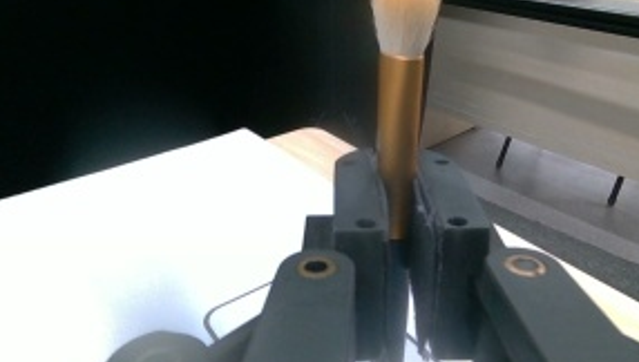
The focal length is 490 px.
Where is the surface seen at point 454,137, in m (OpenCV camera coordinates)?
(0.582, -0.188, 2.045)

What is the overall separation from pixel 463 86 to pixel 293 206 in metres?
1.303

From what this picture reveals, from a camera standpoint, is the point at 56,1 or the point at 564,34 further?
the point at 564,34

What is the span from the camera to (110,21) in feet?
3.665

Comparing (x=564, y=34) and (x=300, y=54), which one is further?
(x=300, y=54)

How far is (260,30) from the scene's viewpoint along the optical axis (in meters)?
1.375

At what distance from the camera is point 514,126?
1496mm

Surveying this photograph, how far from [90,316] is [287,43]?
121.3 centimetres

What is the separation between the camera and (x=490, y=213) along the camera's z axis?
5.128 feet

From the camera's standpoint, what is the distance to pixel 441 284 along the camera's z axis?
0.077 meters

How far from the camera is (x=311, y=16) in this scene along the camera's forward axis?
4.814ft

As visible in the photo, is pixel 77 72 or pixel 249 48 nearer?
pixel 77 72

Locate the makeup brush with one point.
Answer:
[401, 94]

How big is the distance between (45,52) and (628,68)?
53.98 inches

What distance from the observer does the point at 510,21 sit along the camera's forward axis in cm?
138.2

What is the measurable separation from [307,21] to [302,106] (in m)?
0.263

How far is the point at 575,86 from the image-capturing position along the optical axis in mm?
1292

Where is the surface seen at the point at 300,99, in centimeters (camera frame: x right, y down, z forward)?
(-5.7, -26.0, 153.8)
